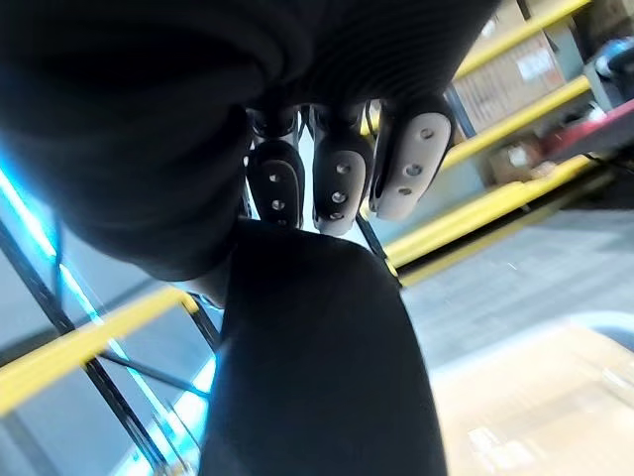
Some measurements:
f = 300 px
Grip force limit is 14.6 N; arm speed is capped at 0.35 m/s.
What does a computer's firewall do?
Filters network traffic

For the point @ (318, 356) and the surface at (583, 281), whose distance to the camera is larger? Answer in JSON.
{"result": "surface at (583, 281)"}

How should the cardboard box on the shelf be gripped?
Gently, from both sides

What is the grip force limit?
The grip force limit is 14.6 N.

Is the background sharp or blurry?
Blurry

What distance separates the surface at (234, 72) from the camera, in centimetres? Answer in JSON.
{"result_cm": 5.1}

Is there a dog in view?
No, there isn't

